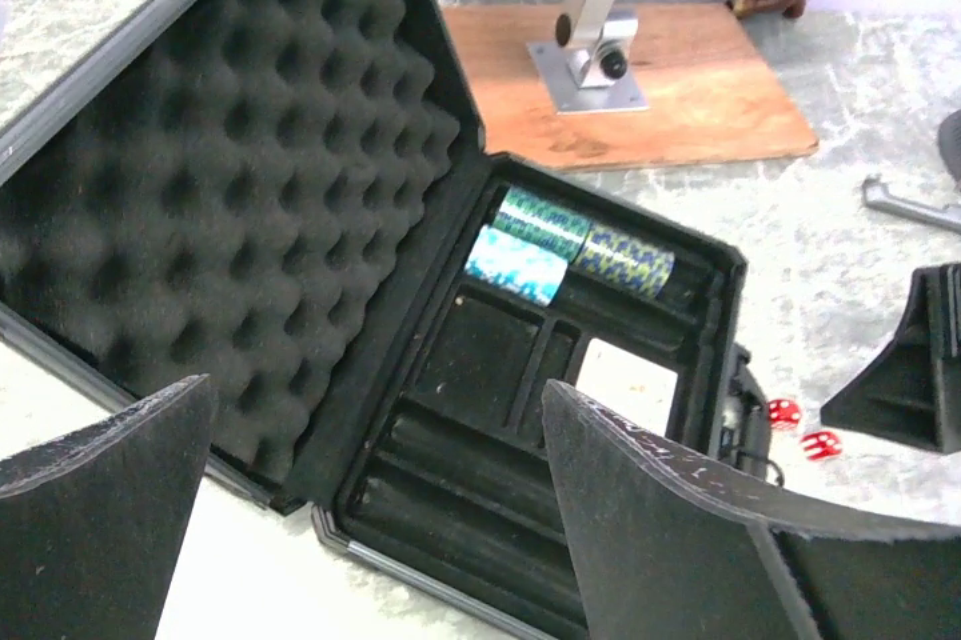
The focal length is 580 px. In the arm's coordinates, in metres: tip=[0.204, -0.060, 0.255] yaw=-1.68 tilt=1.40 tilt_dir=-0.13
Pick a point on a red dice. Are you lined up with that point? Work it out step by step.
Red dice: pixel (821, 443)
Where the gripper would land if lowered vertically: (339, 524)
Error right in the picture ≈ 0.356 m
Error up in the picture ≈ 0.076 m
Picture right, in the arm's axes = (cos(yaw), sin(yaw)) = (cos(-1.68), sin(-1.68)) = (-0.109, -0.994)
Picture up, in the arm's axes = (-sin(yaw), cos(yaw)) = (0.994, -0.109)
Move = error right × picture right + error up × picture up = 0.356 × (-0.109, -0.994) + 0.076 × (0.994, -0.109) = (0.037, -0.362) m
New position = tip + move = (0.204, -0.060) + (0.037, -0.362) = (0.241, -0.422) m
Length of the move = √(0.037² + (-0.362)²) = 0.364 m
Lined up (within 0.02 m)? 0.364 ≥ 0.02, so no
